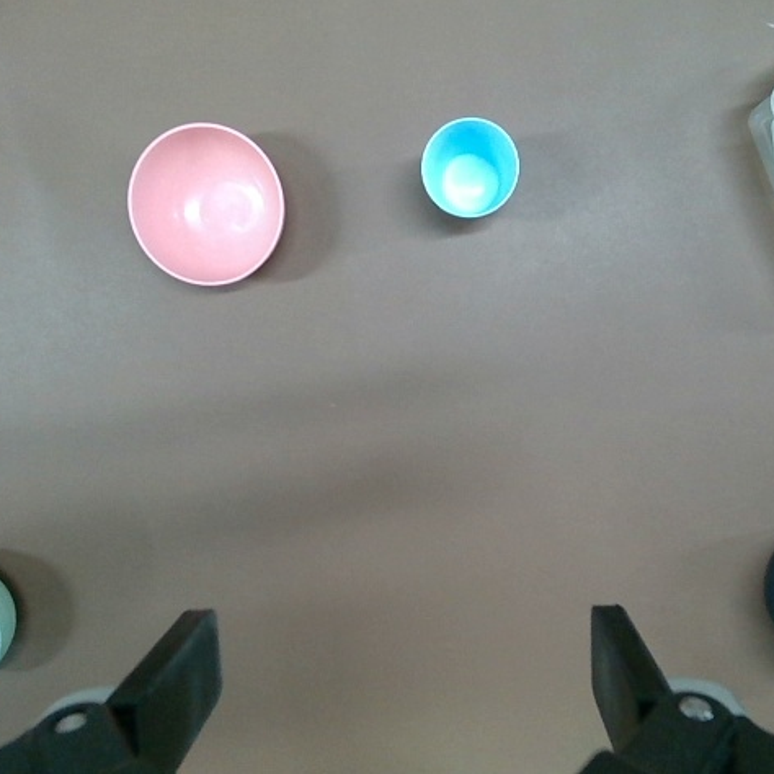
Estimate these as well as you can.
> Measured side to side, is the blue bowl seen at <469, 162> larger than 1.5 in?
yes
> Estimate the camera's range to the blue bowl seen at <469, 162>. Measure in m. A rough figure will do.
Estimated at 0.56 m.
